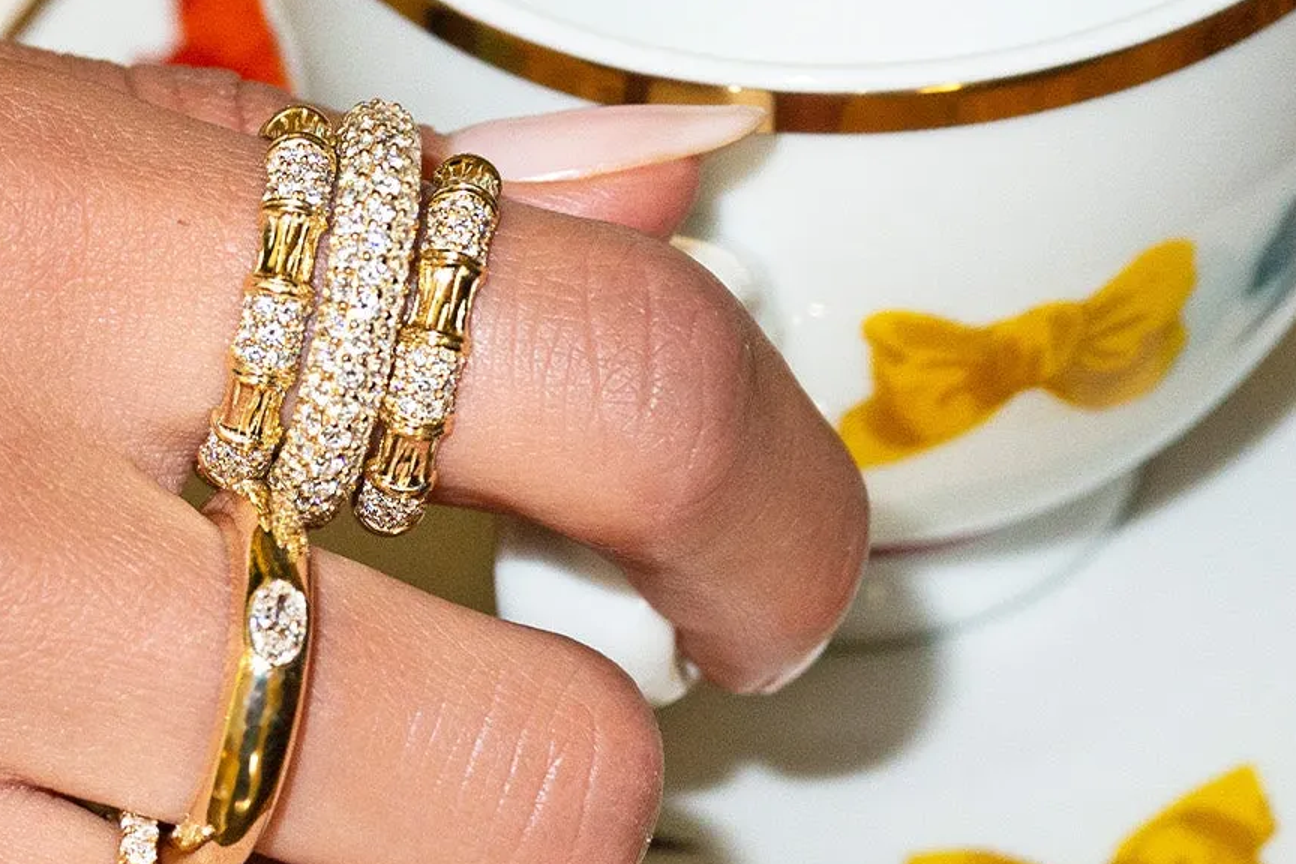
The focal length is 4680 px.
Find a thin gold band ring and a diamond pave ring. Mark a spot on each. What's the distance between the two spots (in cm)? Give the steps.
Thin gold band ring: at (252, 696), depth: about 25.7 cm
Diamond pave ring: at (354, 318), depth: about 26.0 cm
Gap across the image: about 2.1 cm
Depth gap = 26.0 - 25.7 = 0.3 cm
Total distance = sqrt(gap across the image^2 + depth gap^2) = sqrt(2.1^2 + 0.3^2) = 2.1 cm
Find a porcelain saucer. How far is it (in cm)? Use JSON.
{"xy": [1275, 569], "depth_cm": 32.4}
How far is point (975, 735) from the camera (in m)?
0.316
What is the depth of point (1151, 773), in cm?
30.9
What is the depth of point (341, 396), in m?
0.260
